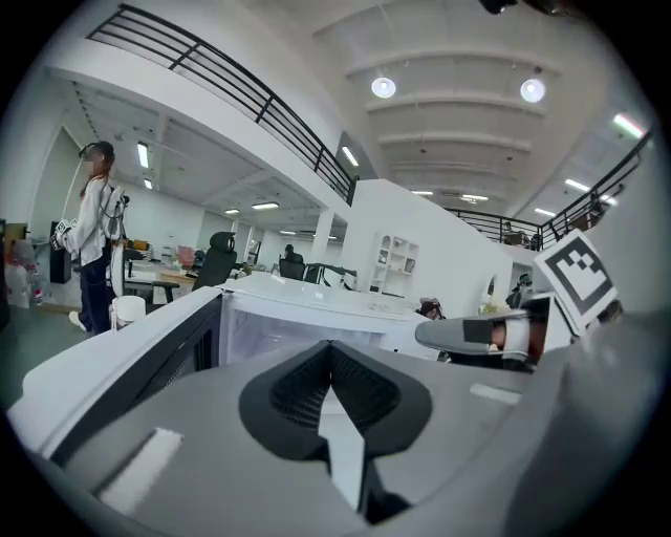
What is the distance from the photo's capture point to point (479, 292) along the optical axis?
2412 millimetres

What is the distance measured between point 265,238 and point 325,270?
3260 mm

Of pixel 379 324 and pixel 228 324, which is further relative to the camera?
pixel 379 324

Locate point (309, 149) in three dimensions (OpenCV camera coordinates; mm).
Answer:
(-449, -2344, 2724)

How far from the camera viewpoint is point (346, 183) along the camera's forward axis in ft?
13.234

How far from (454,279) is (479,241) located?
94.8 cm

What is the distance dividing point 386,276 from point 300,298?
3.083 metres

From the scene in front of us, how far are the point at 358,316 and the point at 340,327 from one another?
0.035 meters

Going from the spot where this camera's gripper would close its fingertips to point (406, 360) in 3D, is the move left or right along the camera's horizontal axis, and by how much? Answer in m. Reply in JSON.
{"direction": "right", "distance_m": 0.032}

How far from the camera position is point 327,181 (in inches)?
135.37

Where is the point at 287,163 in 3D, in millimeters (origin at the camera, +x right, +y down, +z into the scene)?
(-738, -1721, 2303)

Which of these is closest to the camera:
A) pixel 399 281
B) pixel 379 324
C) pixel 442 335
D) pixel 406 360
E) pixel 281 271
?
pixel 406 360

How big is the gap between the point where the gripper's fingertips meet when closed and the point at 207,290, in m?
0.187

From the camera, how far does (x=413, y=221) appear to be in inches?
120.31

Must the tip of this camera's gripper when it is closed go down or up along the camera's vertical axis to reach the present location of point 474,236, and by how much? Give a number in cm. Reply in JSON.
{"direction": "up", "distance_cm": 65.8}

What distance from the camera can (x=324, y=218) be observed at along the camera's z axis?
11.543 ft

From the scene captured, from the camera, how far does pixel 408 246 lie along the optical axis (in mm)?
2954

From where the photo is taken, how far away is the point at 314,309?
0.239m

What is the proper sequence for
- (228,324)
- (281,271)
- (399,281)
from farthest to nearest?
(399,281)
(281,271)
(228,324)

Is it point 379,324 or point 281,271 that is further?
point 281,271

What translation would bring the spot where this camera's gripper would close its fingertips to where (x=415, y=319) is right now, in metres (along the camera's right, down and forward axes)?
(0.154, 0.049, 0.168)

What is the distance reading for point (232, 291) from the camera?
0.213 meters

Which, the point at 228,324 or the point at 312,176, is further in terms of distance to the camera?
the point at 312,176

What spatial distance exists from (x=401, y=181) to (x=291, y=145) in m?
3.933

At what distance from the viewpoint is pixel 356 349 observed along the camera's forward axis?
90mm

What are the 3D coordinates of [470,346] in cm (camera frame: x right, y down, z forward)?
(10.6, 6.2, 9.2)
